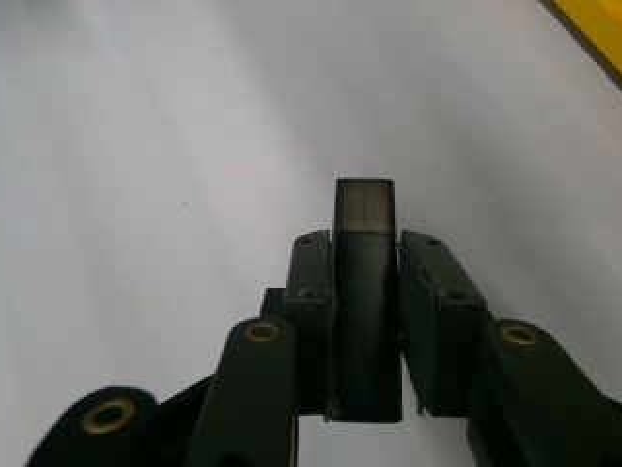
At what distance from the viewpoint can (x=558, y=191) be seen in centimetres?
15.7

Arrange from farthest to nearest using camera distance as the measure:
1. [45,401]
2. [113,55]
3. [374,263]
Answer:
[113,55] > [45,401] > [374,263]

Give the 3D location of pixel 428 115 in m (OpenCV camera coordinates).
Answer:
(0.049, -0.049, 0.173)

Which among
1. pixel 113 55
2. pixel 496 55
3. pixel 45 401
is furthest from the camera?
pixel 113 55

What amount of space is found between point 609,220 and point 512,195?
0.036 metres

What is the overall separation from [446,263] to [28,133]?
0.649 ft

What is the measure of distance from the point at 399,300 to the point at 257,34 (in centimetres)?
15.8

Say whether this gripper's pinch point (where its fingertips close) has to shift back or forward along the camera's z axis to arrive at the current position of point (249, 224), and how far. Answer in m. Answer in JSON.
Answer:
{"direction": "forward", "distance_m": 0.055}

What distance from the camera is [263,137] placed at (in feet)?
0.587

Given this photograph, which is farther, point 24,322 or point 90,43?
point 90,43

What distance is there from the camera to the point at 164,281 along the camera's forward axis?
16.4 centimetres

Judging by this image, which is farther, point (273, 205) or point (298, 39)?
point (298, 39)

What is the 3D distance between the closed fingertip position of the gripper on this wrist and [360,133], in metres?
0.079

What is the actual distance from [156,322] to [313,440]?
7.1 cm

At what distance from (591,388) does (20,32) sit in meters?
0.270

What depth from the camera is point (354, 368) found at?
8.2 cm

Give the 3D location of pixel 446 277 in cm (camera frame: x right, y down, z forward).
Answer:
(2.5, 0.8, 7.6)

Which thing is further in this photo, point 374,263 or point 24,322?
point 24,322

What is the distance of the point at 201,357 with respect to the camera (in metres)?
0.154

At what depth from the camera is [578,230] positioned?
0.152 metres

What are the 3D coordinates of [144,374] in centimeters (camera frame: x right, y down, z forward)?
(-6.0, 5.1, 15.4)

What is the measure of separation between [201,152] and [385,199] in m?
0.109

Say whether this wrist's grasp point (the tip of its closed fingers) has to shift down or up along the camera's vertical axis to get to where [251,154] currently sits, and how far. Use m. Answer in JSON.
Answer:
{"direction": "up", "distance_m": 0.039}

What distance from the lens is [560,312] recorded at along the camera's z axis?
5.68 inches

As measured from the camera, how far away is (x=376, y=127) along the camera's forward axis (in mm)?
174

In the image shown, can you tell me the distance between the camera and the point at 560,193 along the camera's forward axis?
15.7 centimetres

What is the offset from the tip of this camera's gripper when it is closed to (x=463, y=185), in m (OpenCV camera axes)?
(0.047, -0.025, 0.050)
